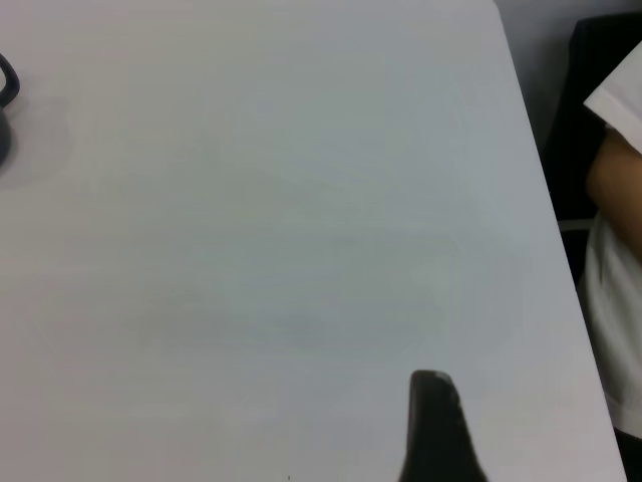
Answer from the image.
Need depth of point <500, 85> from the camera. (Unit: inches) 25.6 inches
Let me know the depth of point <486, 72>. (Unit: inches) 25.9 inches
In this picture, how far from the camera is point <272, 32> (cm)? 67.0 centimetres
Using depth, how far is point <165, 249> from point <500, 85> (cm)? 38.8 centimetres
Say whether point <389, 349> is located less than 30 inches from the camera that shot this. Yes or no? Yes
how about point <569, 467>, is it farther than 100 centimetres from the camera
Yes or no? No
